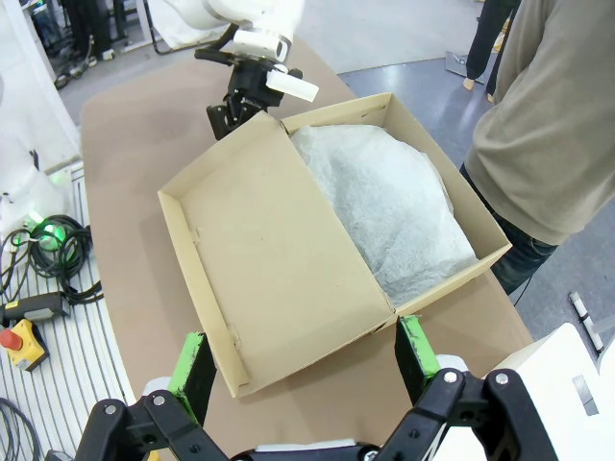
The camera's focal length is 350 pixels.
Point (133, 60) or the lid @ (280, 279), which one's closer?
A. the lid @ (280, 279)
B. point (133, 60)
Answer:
A
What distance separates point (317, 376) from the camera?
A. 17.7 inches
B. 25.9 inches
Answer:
A
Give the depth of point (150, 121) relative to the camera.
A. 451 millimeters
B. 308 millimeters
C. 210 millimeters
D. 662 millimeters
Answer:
D
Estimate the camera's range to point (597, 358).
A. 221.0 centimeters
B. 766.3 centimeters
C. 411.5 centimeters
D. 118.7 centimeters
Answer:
D
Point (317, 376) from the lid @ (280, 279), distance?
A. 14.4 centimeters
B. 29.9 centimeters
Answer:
A
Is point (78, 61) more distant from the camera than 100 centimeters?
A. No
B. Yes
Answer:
B
